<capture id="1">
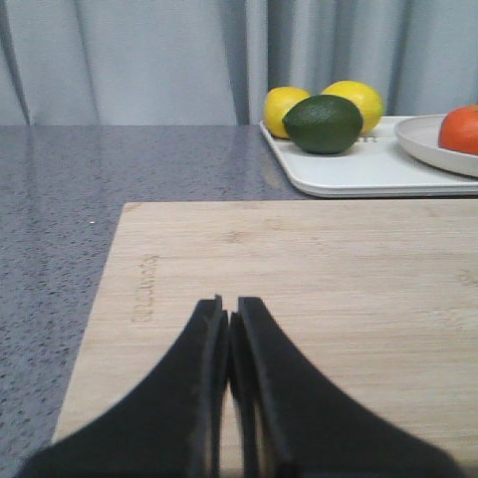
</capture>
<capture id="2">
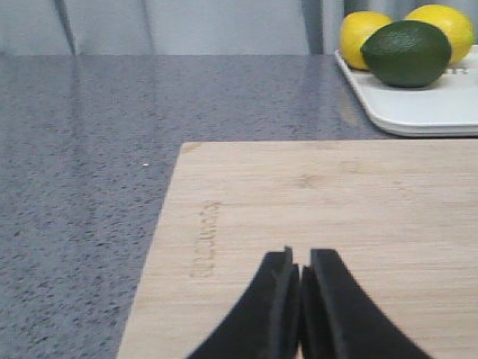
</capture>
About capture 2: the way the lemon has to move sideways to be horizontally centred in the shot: left.
